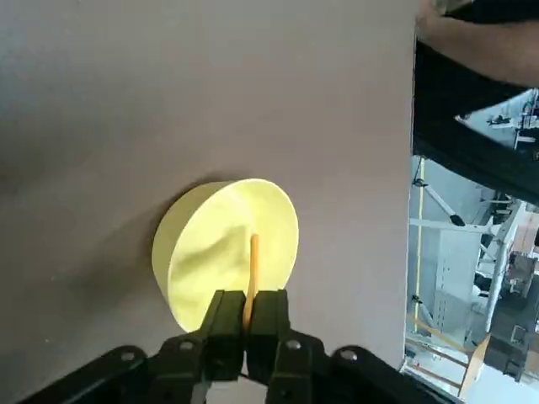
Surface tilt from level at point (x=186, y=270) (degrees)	19
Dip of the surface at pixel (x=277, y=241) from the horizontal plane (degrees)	68
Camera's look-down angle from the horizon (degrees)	42
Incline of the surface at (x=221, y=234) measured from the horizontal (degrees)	2
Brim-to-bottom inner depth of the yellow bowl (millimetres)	42
